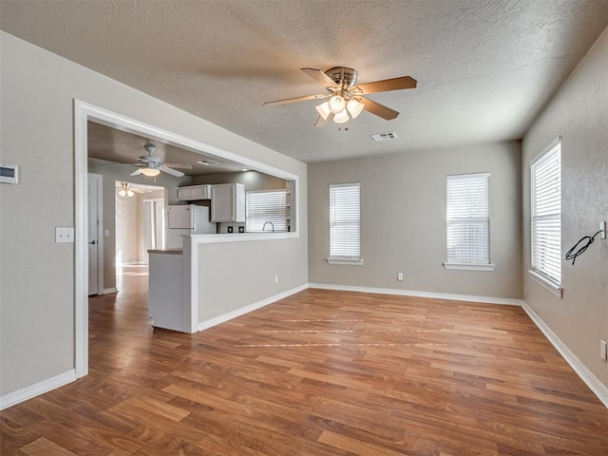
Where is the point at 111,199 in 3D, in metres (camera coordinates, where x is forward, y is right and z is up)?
(6.33, -3.77, 0.55)

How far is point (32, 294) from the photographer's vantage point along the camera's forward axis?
7.46 ft

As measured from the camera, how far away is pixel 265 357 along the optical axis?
2988 millimetres

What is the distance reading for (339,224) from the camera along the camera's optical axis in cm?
628

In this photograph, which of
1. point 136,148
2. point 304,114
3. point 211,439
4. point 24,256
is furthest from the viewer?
point 136,148

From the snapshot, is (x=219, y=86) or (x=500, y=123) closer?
(x=219, y=86)

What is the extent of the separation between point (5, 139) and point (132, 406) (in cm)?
196

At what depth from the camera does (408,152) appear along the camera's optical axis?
563cm

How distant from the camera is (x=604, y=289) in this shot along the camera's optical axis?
7.22ft

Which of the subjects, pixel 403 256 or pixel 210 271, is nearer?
pixel 210 271

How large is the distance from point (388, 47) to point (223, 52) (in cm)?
121

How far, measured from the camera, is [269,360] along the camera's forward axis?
2.92m

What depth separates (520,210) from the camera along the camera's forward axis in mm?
4918

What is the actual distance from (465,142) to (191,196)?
18.6 feet

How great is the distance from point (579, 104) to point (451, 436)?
2.70 meters

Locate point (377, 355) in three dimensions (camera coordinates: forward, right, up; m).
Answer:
(3.02, 0.69, -1.19)

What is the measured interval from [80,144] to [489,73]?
11.2 feet

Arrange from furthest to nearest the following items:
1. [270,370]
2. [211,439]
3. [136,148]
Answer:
[136,148] > [270,370] > [211,439]

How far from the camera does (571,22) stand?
207 centimetres

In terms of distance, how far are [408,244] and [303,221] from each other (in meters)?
2.02

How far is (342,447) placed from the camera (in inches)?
69.1

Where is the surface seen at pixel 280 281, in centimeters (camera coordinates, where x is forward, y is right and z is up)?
(557, -40, -92)

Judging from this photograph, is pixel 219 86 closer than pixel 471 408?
No
